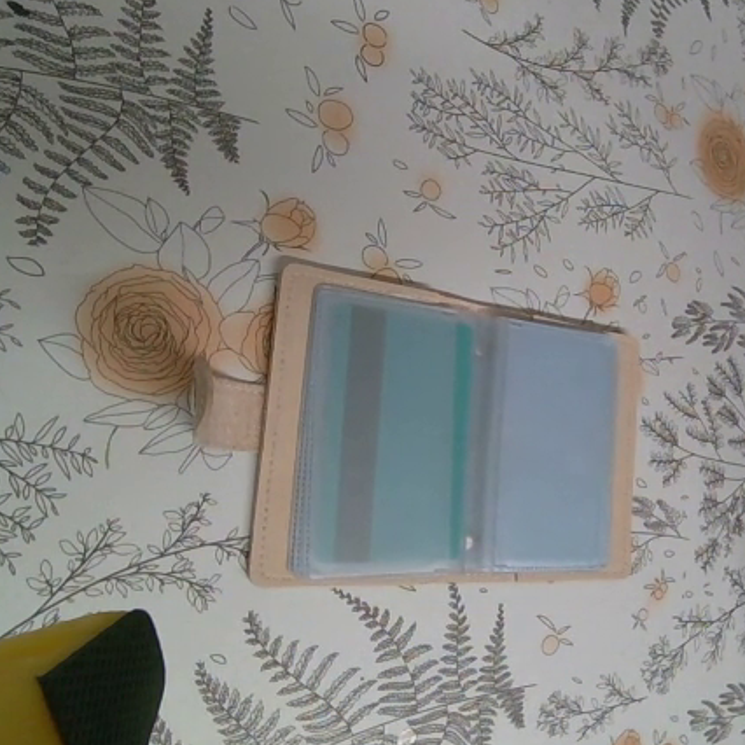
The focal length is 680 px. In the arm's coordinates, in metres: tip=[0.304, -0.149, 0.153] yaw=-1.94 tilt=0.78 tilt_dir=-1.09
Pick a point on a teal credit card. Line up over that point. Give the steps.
Teal credit card: at (404, 452)
Going straight down, the gripper lands at: (230, 546)
Gap right in the picture: about 0.058 m
Gap up in the picture: about 0.029 m
Picture right, in the arm's axes = (cos(yaw), sin(yaw)) = (cos(-1.94), sin(-1.94)) = (-0.361, -0.933)
Picture up, in the arm's axes = (-sin(yaw), cos(yaw)) = (0.933, -0.361)
Move = gap right * picture right + gap up * picture up = 0.058 * (-0.361, -0.933) + 0.029 * (0.933, -0.361) = (0.006, -0.065) m
New position = tip + move = (0.304, -0.149) + (0.006, -0.065) = (0.310, -0.214) m
Length of the move = sqrt(0.006^2 + (-0.065)^2) = 0.065 m
Lined up already (within 0.02 m)? 0.065 >= 0.02, so no
